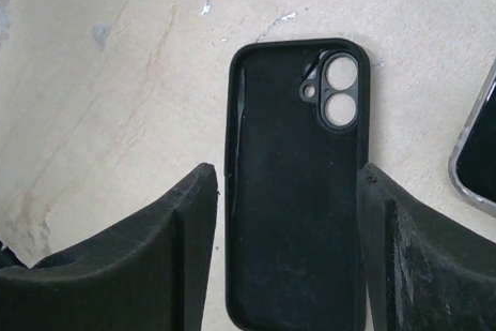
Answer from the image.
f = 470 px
The approach depth from the fingertips to the black phone case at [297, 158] is about 5.5 cm.
